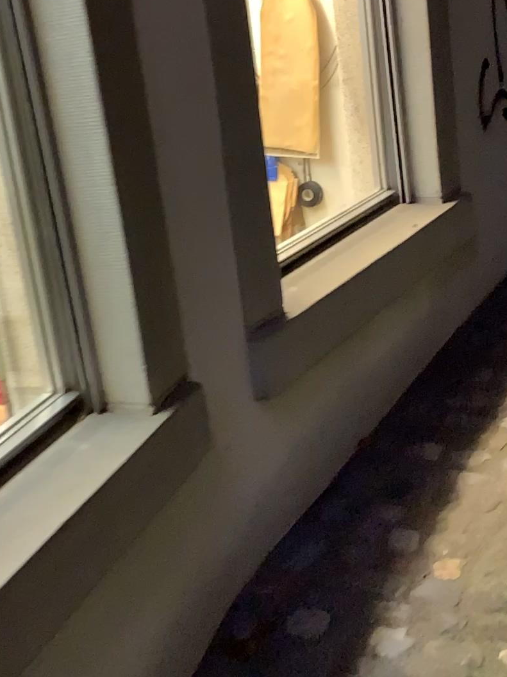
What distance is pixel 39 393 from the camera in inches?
72.7

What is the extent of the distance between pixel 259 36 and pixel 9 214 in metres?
0.80

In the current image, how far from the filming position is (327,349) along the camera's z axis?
7.64 ft

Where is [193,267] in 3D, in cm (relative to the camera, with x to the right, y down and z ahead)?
(-11, -13, 189)

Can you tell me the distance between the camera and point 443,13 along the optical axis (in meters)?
2.79

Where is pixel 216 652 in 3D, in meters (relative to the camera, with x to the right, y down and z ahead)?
(-0.07, 0.58, 1.95)

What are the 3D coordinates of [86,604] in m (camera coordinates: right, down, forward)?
(-0.25, 0.40, 1.56)

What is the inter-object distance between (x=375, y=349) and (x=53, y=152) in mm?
1165

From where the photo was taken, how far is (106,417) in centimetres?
177

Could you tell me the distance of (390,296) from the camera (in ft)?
8.54

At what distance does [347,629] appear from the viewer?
196 cm

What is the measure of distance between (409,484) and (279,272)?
562 mm

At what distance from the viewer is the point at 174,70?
1.79 metres

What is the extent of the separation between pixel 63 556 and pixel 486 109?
2.26 m

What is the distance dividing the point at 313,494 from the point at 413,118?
3.63 feet

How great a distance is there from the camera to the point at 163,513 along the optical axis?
5.94ft

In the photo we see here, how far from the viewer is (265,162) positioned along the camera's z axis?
2.28 meters
